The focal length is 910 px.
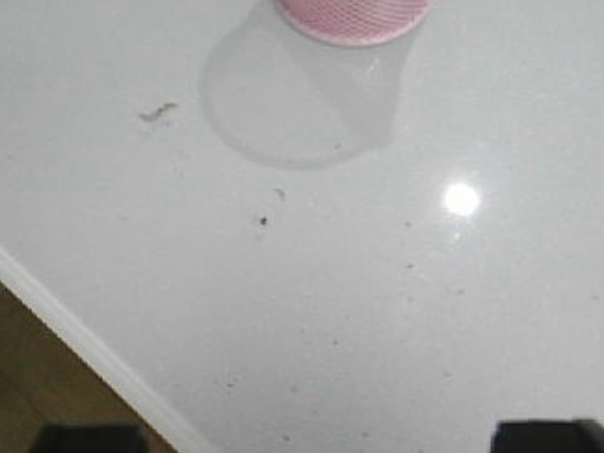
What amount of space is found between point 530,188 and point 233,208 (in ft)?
0.426

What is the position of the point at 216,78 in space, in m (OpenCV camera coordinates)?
(-0.040, -0.069, 0.427)

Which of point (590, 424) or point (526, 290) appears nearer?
point (590, 424)

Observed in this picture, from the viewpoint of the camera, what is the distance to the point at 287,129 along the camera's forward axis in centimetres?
41.4

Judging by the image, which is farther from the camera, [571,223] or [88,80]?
[88,80]

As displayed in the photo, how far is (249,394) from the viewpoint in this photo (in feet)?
1.151

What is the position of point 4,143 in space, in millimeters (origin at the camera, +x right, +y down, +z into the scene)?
(-131, -36, 406)

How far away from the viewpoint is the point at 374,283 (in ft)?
1.233

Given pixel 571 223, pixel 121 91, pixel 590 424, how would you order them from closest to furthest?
pixel 590 424, pixel 571 223, pixel 121 91

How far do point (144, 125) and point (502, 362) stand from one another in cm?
18.8

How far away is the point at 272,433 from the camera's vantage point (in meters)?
0.343

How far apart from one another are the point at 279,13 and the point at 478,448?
228 millimetres

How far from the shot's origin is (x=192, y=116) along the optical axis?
416mm

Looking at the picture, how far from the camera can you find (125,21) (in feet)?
1.454

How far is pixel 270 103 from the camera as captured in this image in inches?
16.57

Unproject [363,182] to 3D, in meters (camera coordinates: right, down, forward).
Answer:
(0.027, -0.019, 0.400)

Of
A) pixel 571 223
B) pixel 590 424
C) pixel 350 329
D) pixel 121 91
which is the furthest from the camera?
pixel 121 91

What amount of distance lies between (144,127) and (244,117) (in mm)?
45

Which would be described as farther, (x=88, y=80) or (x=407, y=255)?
(x=88, y=80)

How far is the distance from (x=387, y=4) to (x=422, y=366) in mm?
168

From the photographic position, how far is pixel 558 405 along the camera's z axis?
0.352 metres

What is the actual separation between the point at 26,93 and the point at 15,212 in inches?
2.49

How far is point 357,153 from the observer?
408mm
